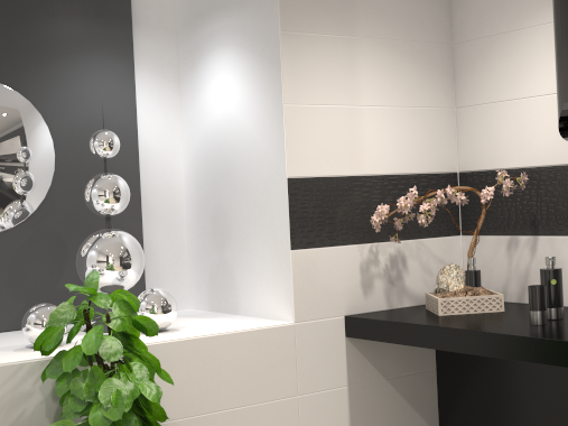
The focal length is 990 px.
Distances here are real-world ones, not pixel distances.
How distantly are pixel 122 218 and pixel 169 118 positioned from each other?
504 millimetres

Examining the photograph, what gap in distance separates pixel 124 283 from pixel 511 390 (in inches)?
61.6

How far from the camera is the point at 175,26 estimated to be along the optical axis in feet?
14.8

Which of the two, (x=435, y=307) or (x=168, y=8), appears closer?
(x=435, y=307)

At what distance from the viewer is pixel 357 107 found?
13.2ft

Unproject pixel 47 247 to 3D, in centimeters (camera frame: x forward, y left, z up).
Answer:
(417, 96, -14)

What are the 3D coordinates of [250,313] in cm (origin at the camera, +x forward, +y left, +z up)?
(410, 14, -41)

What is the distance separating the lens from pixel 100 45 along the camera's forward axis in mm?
4299

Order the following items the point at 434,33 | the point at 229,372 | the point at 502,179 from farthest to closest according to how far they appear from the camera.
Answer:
the point at 434,33
the point at 502,179
the point at 229,372

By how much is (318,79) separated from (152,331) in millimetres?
1295

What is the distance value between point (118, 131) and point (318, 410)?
1473mm

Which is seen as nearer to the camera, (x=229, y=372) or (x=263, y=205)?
(x=229, y=372)

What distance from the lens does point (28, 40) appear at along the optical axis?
4133 mm

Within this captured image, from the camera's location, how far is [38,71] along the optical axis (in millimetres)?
4156

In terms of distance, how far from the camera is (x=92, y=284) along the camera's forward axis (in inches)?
125

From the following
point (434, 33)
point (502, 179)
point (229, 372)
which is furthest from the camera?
point (434, 33)

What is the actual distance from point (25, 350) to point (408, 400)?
1567 mm

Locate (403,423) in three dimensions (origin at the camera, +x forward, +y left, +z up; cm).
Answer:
(412, -50, -88)

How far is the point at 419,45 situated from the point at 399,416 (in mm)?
1566

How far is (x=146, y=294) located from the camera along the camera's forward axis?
3.75m

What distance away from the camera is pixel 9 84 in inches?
161

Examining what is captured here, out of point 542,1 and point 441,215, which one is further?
point 441,215

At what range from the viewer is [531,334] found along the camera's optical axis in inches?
124
